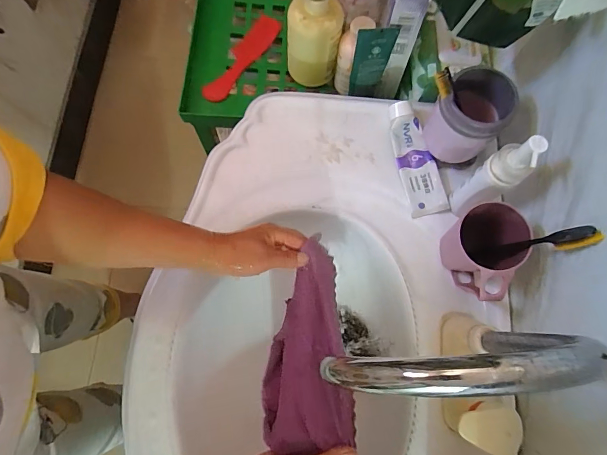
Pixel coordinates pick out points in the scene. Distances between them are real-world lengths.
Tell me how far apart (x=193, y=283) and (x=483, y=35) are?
18.16 inches

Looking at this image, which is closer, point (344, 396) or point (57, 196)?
point (57, 196)

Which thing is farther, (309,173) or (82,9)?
(82,9)

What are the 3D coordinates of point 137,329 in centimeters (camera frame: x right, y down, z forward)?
(-21.3, 13.1, 47.6)

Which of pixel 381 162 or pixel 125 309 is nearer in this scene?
pixel 381 162

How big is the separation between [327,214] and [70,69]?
1131 millimetres

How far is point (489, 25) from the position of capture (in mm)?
389

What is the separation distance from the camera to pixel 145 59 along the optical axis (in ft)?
4.30

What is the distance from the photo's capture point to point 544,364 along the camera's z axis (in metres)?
0.20

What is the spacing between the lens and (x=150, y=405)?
1.505 ft

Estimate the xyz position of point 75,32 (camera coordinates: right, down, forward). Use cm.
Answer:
(-73.9, -63.4, 120.3)

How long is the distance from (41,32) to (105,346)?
3.081 ft

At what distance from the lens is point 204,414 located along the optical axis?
0.54m

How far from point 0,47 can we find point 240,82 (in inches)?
31.02

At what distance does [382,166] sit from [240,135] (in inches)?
8.40

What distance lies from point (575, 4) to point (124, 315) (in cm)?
107.5

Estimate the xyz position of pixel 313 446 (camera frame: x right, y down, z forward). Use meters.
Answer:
(0.010, 0.218, 0.369)

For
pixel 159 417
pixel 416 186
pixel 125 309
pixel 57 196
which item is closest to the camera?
pixel 57 196

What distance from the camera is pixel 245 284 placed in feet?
2.11

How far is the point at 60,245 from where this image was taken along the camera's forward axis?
0.34 meters

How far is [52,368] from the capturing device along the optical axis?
1016 millimetres

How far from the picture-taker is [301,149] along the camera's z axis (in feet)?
1.79

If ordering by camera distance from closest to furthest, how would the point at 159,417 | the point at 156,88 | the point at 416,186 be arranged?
the point at 159,417, the point at 416,186, the point at 156,88
